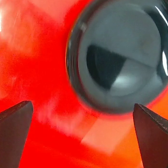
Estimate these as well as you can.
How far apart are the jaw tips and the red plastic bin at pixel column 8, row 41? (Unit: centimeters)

It measures 10 cm.

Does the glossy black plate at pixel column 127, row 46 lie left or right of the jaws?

Right, I think.

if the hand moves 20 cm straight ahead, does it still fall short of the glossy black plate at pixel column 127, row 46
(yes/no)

No.

